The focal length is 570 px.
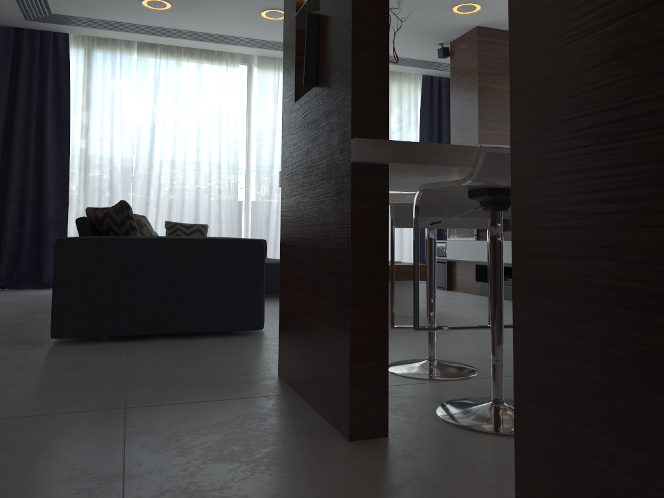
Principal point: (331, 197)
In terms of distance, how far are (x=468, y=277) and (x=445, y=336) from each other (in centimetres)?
258

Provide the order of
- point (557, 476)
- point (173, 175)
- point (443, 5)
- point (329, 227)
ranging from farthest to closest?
point (173, 175), point (443, 5), point (329, 227), point (557, 476)

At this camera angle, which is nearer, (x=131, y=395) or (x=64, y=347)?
(x=131, y=395)

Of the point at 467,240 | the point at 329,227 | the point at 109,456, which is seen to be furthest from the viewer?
the point at 467,240

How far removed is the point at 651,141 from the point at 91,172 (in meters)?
5.95

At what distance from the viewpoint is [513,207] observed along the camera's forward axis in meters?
0.84

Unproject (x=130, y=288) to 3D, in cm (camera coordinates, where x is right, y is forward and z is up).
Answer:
(-98, 277, -44)

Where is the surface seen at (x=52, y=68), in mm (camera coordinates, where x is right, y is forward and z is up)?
(-2809, 5764, 1303)

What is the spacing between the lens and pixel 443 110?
718 cm

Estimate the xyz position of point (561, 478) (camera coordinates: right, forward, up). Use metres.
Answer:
(0.29, 0.73, -0.36)

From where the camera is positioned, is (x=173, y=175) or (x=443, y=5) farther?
(x=173, y=175)

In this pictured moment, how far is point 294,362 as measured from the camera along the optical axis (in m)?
1.90

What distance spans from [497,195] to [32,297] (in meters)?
4.35

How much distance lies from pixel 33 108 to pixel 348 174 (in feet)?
17.0

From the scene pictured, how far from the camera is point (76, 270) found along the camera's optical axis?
2701 millimetres

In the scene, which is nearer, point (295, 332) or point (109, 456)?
point (109, 456)

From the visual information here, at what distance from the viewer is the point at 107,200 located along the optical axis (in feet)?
19.4

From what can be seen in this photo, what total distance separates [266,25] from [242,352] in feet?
12.5

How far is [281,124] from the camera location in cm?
651

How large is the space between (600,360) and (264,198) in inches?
230

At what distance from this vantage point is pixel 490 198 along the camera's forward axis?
1.64 meters

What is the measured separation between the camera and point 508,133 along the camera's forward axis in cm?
551

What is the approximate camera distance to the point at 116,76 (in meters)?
5.99
